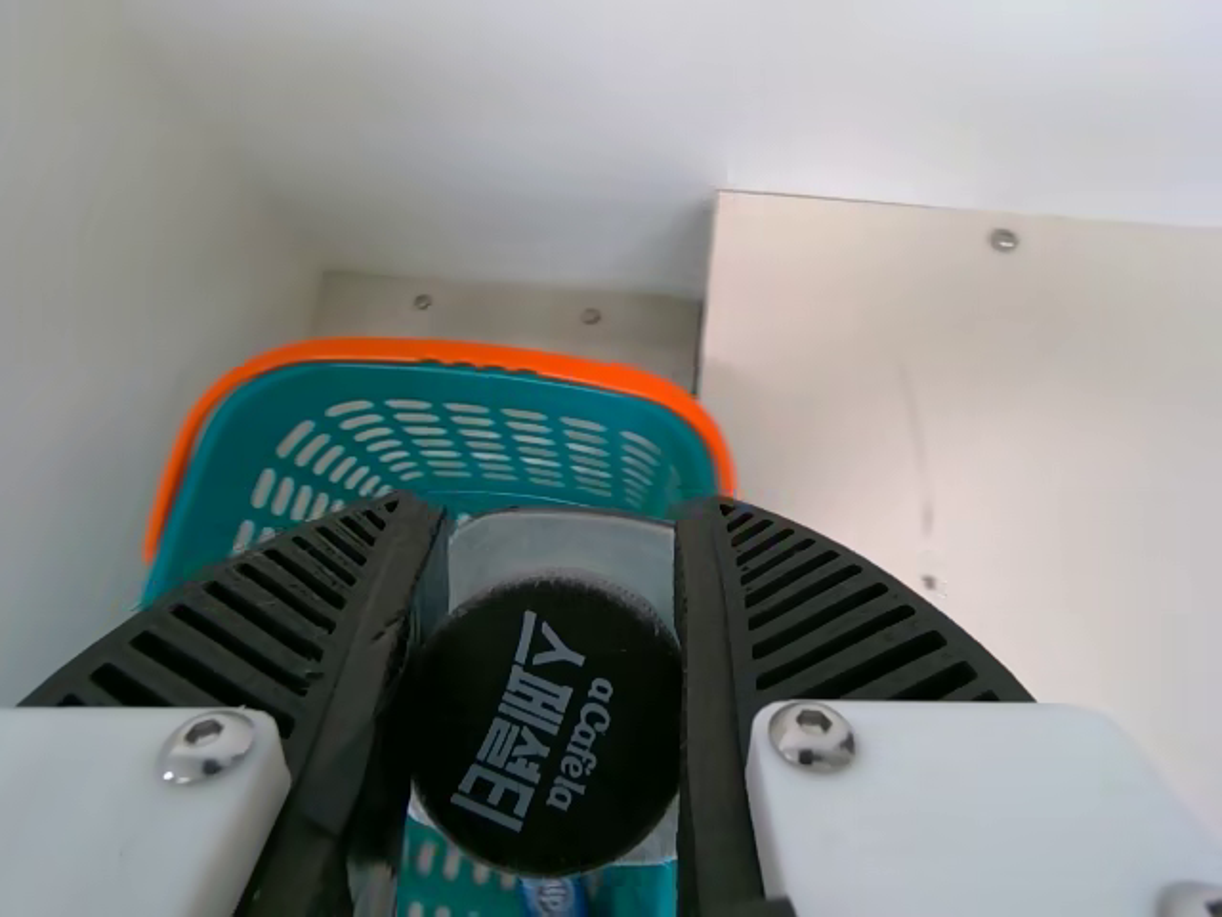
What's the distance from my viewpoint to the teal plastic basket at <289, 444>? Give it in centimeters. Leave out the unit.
42.3

